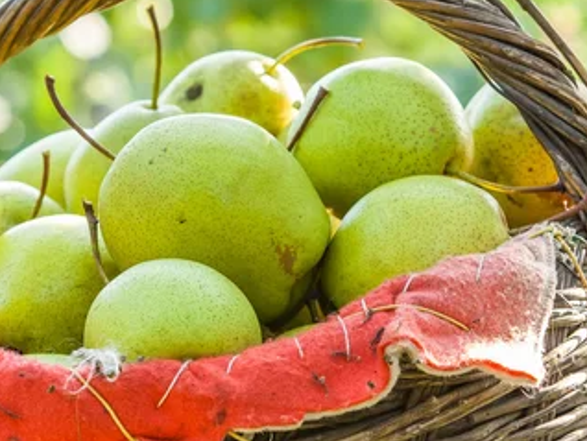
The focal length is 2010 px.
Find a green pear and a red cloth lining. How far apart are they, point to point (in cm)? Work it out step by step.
Green pear: pixel (216, 205), depth ≈ 76.9 cm
Red cloth lining: pixel (141, 395), depth ≈ 66.3 cm
Difference across the image ≈ 7.0 cm
Depth difference = 76.9 - 66.3 = 10.6 cm
Total distance = sqrt(difference across the image^2 + depth difference^2) = sqrt(7.0^2 + 10.6^2) = 12.7 cm
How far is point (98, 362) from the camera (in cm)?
67.4
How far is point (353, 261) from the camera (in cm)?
76.9
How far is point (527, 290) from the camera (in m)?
0.694
